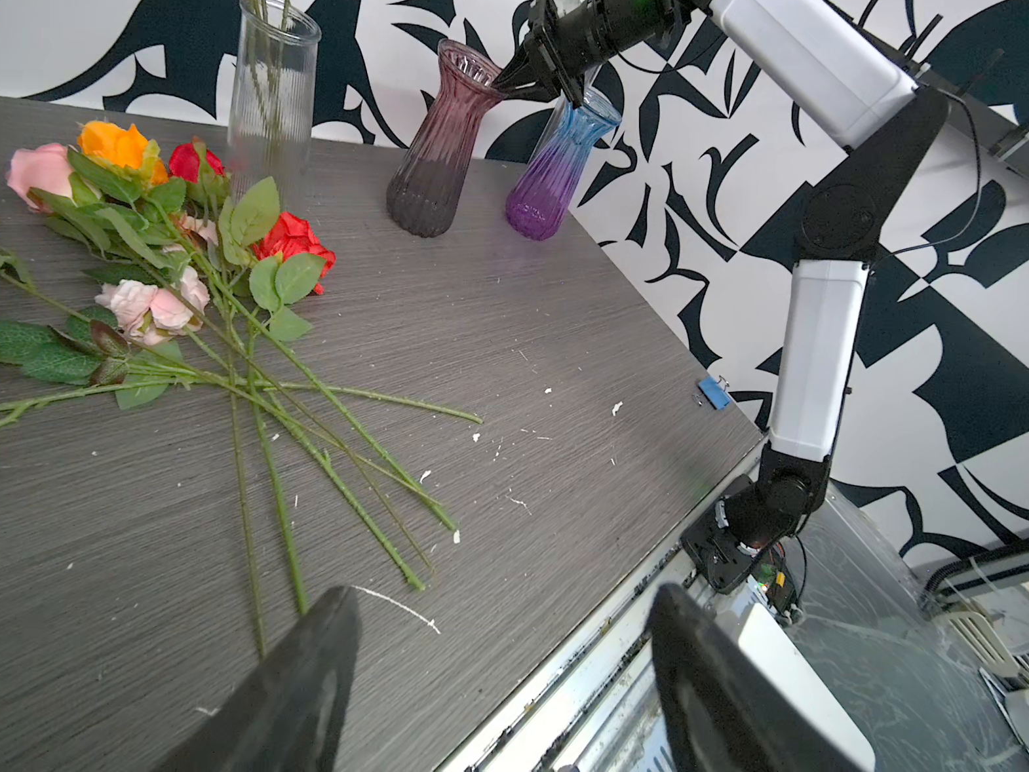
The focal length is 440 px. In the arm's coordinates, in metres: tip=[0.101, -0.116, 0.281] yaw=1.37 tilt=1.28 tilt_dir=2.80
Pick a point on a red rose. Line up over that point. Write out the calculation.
Red rose: pixel (289, 240)
Spot straight below the gripper: (308, 755)
Error right in the picture ~ -0.132 m
Error up in the picture ~ 0.362 m
Picture right, in the arm's axes = (cos(yaw), sin(yaw)) = (cos(1.37), sin(1.37)) = (0.199, 0.980)
Picture up, in the arm's axes = (-sin(yaw), cos(yaw)) = (-0.980, 0.199)
Move = error right * picture right + error up * picture up = -0.132 * (0.199, 0.980) + 0.362 * (-0.980, 0.199) = (-0.381, -0.057) m
New position = tip + move = (0.101, -0.116) + (-0.381, -0.057) = (-0.280, -0.173) m
Distance to move = sqrt((-0.381)**2 + (-0.057)**2) = 0.385 m
Lined up already (within 0.02 m)? 0.385 >= 0.02, so no
